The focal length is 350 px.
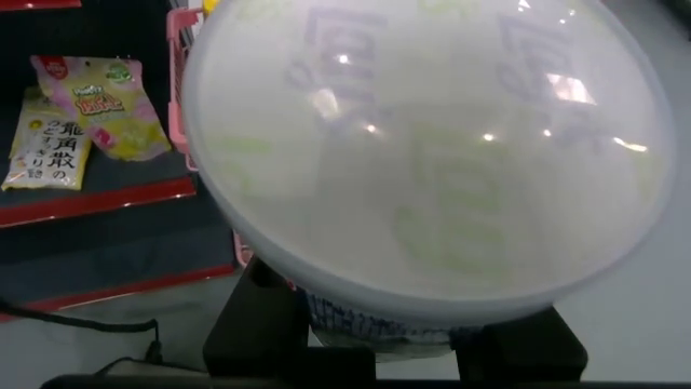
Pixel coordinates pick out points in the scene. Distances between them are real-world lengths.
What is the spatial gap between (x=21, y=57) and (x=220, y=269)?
2.118ft

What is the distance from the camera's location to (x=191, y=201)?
42.31 inches

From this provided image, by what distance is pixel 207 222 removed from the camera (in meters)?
1.063

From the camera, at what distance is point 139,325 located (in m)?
1.011

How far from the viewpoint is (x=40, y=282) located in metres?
0.962

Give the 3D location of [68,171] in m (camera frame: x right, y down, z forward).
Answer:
(-0.515, -0.048, 0.669)

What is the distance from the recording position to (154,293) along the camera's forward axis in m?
1.059

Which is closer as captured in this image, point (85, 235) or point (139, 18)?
point (139, 18)

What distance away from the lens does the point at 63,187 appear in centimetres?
66.3

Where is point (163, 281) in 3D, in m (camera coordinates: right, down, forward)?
(-0.505, 0.239, 1.002)

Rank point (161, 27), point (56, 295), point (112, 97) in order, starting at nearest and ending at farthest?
1. point (112, 97)
2. point (161, 27)
3. point (56, 295)

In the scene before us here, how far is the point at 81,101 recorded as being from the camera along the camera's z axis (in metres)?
0.603

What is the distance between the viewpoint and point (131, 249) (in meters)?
1.016

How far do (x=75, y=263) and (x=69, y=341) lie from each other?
212mm

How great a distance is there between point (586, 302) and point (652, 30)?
1785 mm

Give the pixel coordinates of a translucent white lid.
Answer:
[433,151]

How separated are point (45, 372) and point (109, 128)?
29.44 inches

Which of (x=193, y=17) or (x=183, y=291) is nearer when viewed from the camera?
(x=193, y=17)
